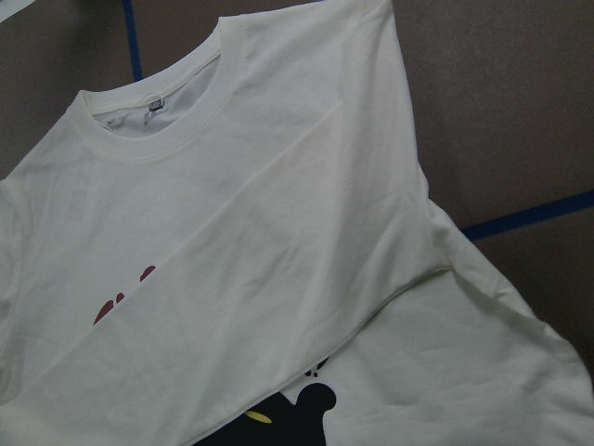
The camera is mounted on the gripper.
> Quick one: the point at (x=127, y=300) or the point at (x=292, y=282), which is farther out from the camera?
the point at (x=127, y=300)
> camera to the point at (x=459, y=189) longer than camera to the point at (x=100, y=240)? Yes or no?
no
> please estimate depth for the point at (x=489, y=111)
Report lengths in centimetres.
29.9 cm
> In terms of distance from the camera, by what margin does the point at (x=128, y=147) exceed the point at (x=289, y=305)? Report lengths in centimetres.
8.5 cm
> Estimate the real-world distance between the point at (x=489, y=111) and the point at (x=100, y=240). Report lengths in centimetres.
34.6 cm
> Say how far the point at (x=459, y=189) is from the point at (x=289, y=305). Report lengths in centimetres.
14.8 cm
